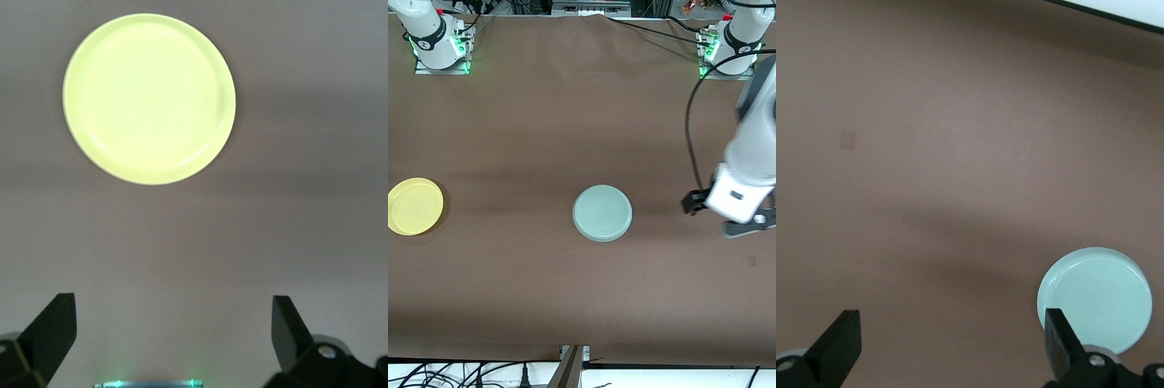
Operator: In the end effector's frame, what displacement reaches the yellow plate at (149, 99), in mm? Tell me briefly.
Robot: About 43 millimeters left, 127 millimeters up and 226 millimeters forward.
